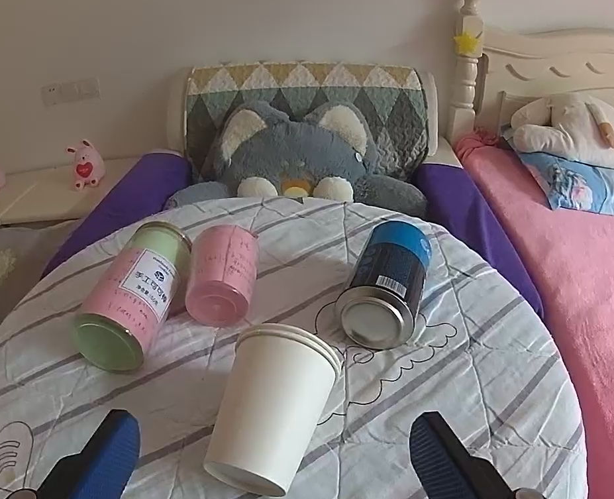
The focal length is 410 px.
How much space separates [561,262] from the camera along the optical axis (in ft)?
2.28

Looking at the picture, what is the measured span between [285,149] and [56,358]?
0.76m

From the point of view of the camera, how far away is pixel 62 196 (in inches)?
45.56

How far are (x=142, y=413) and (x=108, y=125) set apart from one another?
1313mm

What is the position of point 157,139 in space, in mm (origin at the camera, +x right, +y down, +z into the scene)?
(-509, -397, 1327)

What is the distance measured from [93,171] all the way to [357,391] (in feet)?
3.95

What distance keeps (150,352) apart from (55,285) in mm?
171

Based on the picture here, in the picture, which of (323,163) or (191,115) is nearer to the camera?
(323,163)

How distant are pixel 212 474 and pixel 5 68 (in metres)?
1.67

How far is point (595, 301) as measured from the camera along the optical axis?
60.3 cm

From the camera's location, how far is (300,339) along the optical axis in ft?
0.80

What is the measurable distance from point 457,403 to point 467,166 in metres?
0.95

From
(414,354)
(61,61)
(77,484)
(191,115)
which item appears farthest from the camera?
(61,61)

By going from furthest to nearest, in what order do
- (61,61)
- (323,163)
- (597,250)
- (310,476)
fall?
(61,61) → (323,163) → (597,250) → (310,476)

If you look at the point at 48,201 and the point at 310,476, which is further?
the point at 48,201

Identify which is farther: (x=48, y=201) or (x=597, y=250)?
(x=48, y=201)

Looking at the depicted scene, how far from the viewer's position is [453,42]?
108.9cm

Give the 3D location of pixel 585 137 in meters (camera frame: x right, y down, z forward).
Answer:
(0.778, -0.343, 0.923)

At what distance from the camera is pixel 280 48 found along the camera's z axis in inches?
45.22

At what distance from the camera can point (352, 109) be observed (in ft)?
3.31

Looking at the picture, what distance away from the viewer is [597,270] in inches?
26.66

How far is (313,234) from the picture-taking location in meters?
0.47

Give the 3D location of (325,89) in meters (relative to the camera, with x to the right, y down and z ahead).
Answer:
(0.056, -0.439, 1.058)
